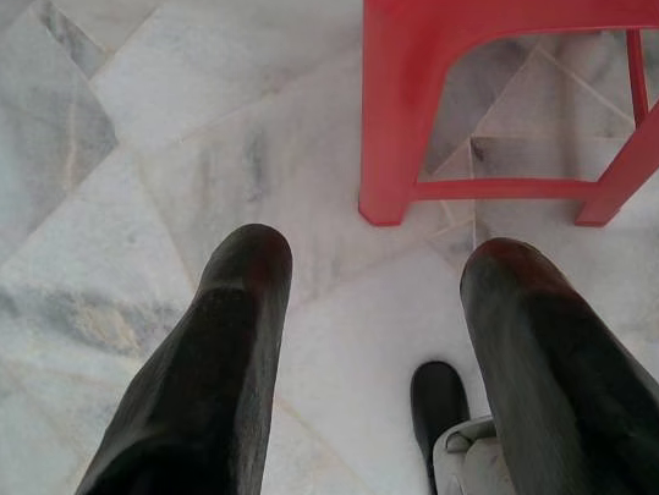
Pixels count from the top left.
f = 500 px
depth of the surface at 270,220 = 713 mm.
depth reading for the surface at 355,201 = 698 mm.
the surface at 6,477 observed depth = 707 mm.
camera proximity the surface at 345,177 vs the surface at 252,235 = The surface at 252,235.
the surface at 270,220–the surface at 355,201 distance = 123 mm.
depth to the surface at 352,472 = 637 mm.
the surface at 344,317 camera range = 672 mm.
